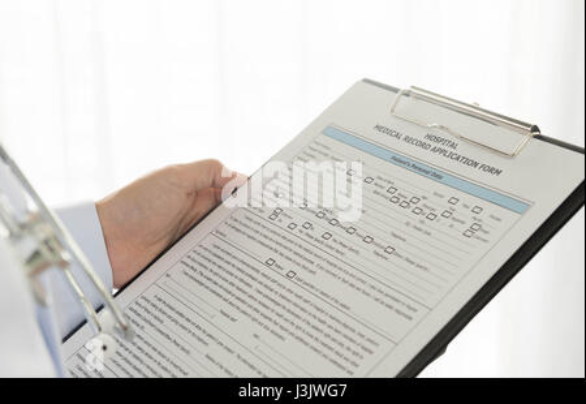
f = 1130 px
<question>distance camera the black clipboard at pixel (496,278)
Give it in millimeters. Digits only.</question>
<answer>777</answer>
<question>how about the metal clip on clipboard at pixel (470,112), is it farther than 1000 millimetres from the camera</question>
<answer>No</answer>
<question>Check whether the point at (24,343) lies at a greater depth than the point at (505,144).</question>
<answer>No</answer>
